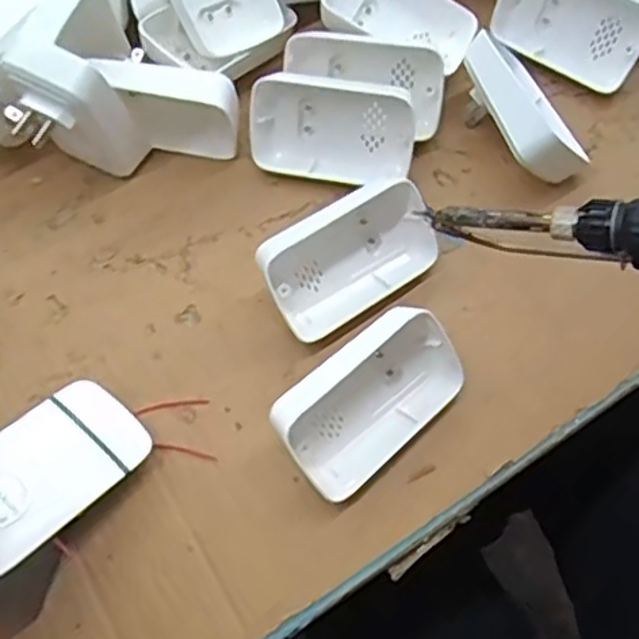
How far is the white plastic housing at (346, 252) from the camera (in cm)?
42.0
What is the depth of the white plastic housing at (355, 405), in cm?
38.7
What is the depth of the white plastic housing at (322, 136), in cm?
45.5
